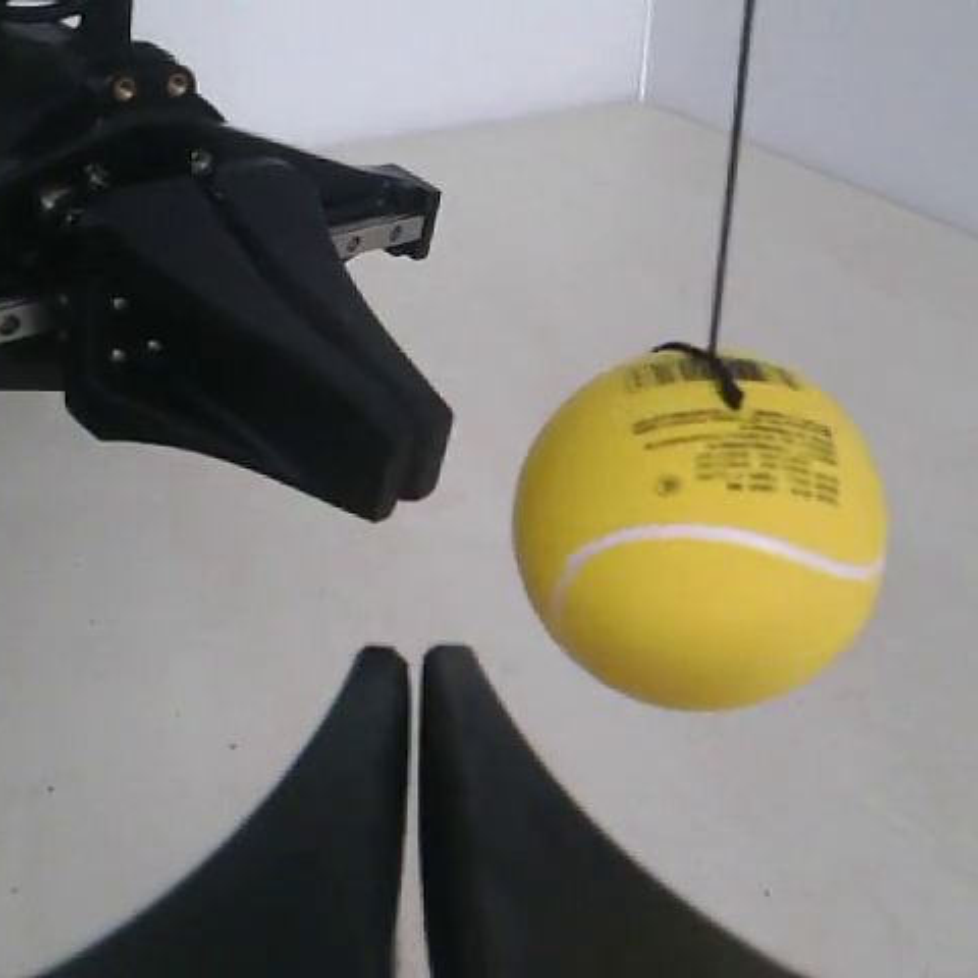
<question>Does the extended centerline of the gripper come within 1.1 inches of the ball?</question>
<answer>nope</answer>
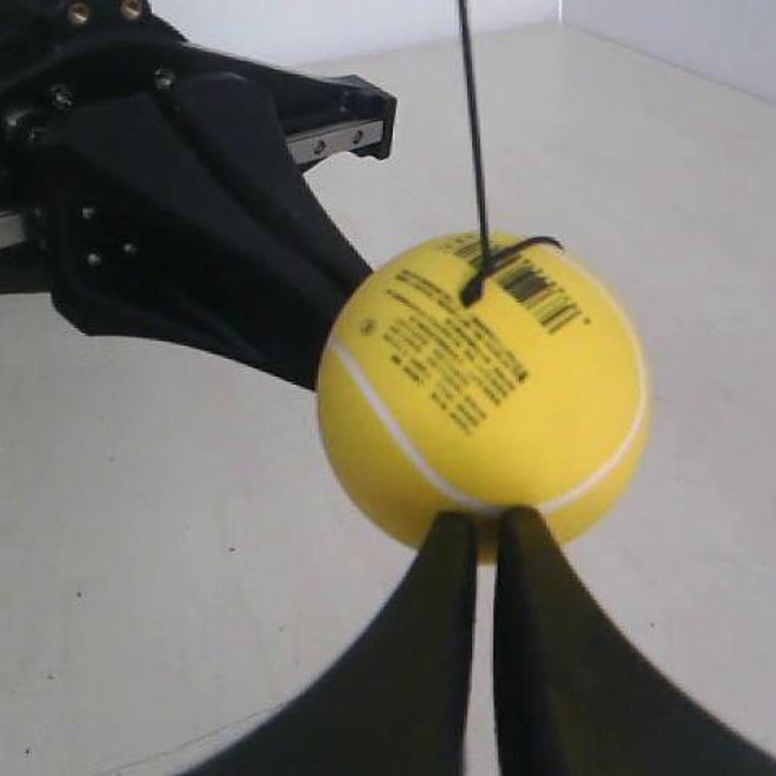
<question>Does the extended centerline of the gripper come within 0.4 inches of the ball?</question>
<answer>nope</answer>
